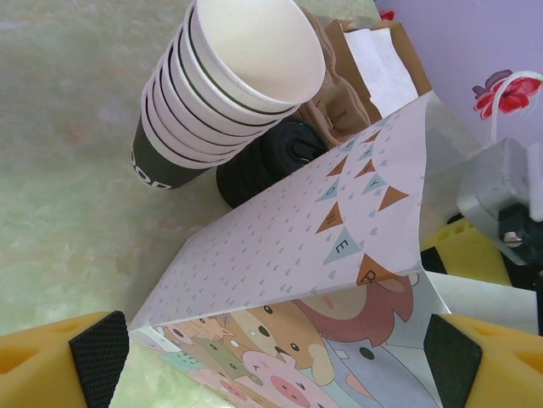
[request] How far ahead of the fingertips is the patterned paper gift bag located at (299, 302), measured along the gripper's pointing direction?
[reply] approximately 30 millimetres
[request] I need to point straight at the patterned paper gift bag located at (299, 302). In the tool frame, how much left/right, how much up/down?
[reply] right by 9 millimetres, down by 28 millimetres
